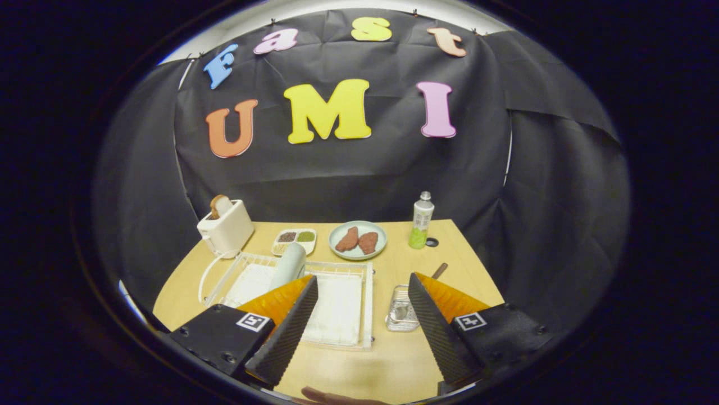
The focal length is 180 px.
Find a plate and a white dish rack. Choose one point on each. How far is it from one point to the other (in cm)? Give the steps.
Plate: at (365, 226), depth ≈ 69.4 cm
White dish rack: at (338, 329), depth ≈ 29.7 cm
Difference across the image ≈ 22.3 cm
Depth difference = 69.4 - 29.7 = 39.7 cm
Total distance = sqrt(difference across the image^2 + depth difference^2) = sqrt(22.3^2 + 39.7^2) = 45.5 cm
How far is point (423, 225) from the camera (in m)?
0.530
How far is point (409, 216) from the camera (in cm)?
85.7
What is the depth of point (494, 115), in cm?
59.8
